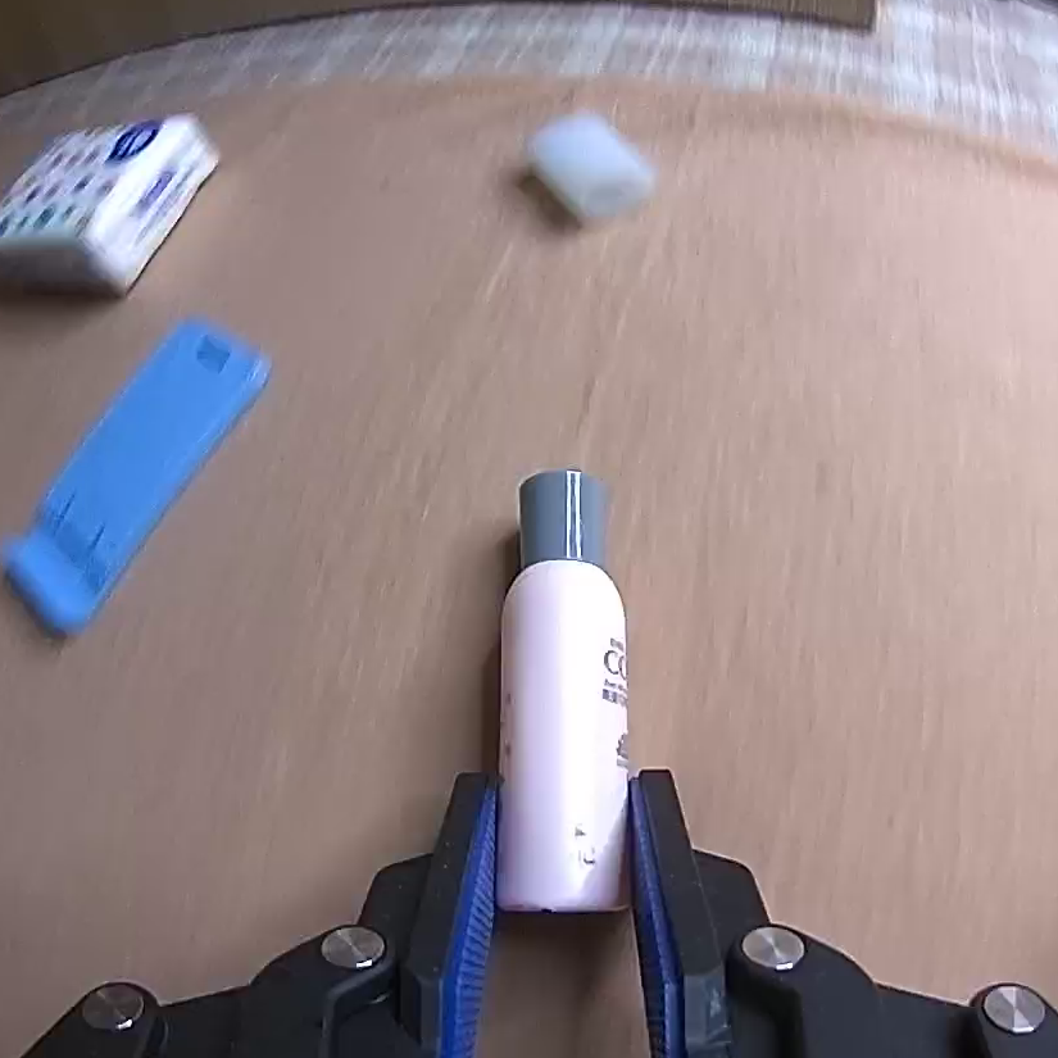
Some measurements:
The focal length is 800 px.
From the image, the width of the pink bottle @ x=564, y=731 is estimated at 0.8 inches.
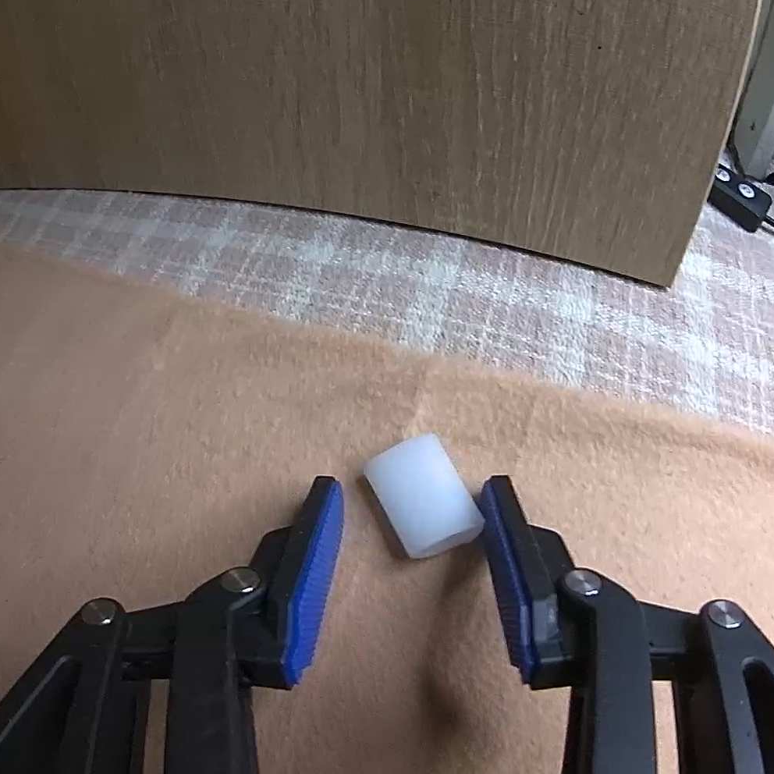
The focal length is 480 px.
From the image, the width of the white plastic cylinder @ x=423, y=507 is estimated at 0.8 inches.
